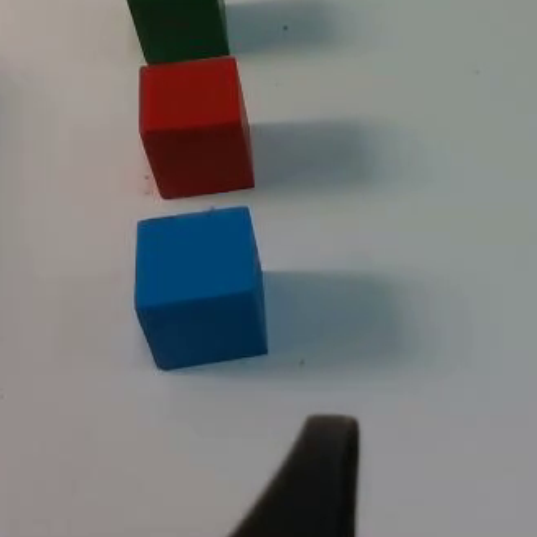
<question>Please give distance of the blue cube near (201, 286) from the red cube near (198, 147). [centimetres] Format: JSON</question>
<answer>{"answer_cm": 9.9}</answer>
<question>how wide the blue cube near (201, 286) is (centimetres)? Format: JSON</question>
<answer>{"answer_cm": 5.2}</answer>
